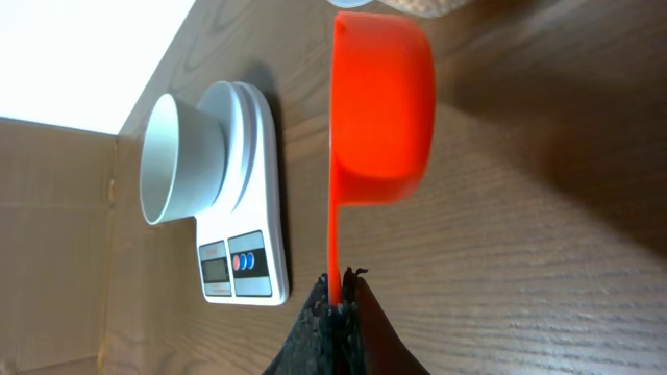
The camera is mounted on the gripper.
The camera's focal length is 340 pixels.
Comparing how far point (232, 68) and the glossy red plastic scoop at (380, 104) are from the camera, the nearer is the glossy red plastic scoop at (380, 104).
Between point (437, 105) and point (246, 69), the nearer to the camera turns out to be point (437, 105).
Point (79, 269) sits 880mm from the camera.
